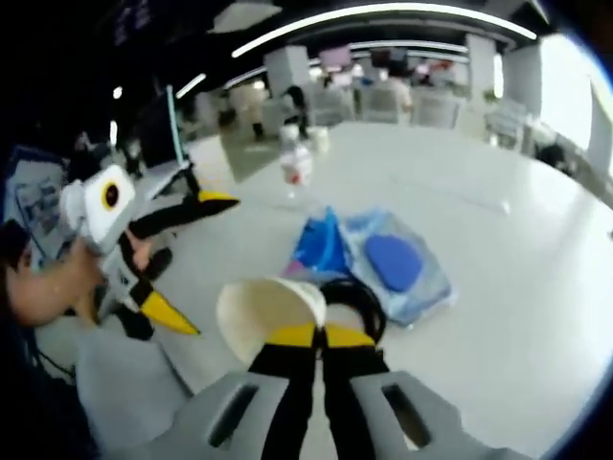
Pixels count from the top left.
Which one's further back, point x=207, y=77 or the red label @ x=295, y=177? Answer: point x=207, y=77
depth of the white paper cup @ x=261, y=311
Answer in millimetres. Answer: roughly 123 millimetres
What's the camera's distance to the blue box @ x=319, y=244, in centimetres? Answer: roughly 32.2 centimetres
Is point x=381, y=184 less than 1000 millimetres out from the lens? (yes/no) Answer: yes
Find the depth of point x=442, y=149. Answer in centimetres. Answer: roughly 58.7 centimetres
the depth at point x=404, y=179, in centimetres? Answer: roughly 46.5 centimetres
